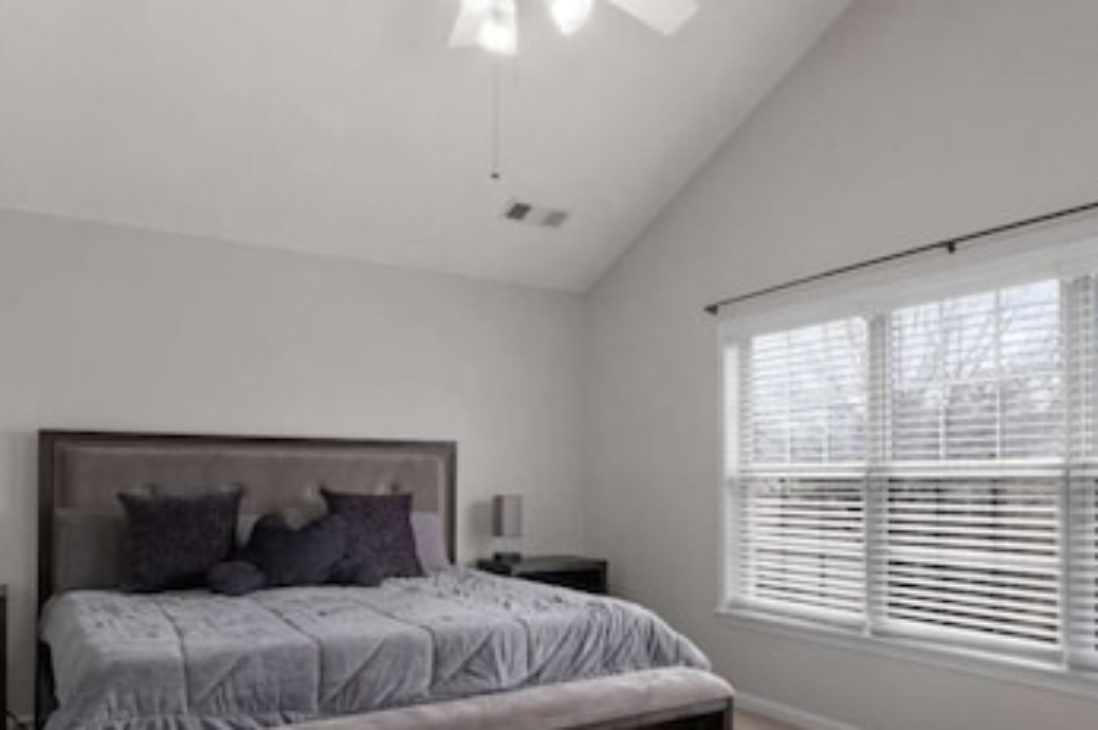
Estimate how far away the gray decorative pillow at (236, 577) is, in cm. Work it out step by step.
Edge pixels: (206, 576), (265, 580)
Physical span ≈ 25.0 cm
Span in the image = √((265 − 206)² + (580 − 576)²) = 59 px
Focal length ≈ 870 px
Distance from the camera = focal length × physical span / span in the image = 870 × 25.0 / 59 = 368.6 cm
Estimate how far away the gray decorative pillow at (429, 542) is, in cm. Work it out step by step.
Edge pixels: (422, 510), (434, 573)
Physical span ≈ 34.7 cm
Span in the image = √((434 − 422)² + (573 − 510)²) = 64 px
Distance from the camera = focal length × physical span / span in the image = 870 × 34.7 / 64 = 471.7 cm
